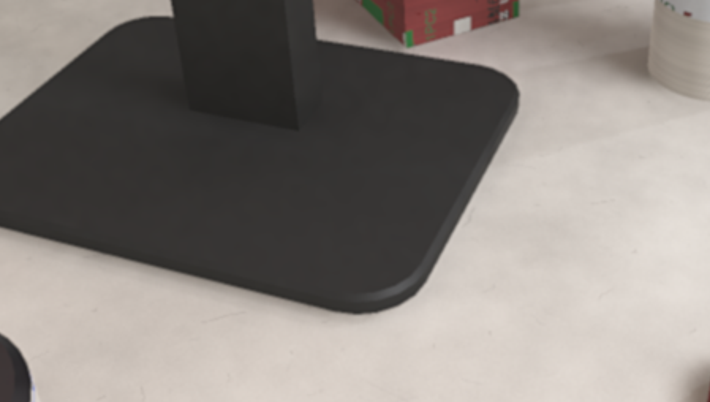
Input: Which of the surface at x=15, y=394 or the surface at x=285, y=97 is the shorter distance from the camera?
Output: The surface at x=15, y=394.
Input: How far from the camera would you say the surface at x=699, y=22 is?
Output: Approx. 46.2 centimetres.
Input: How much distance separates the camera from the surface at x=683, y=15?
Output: Approx. 46.6 centimetres.
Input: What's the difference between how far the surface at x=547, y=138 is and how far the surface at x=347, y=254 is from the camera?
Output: Approx. 6.8 centimetres.
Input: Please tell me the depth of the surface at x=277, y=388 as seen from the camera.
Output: Approx. 36.3 centimetres.
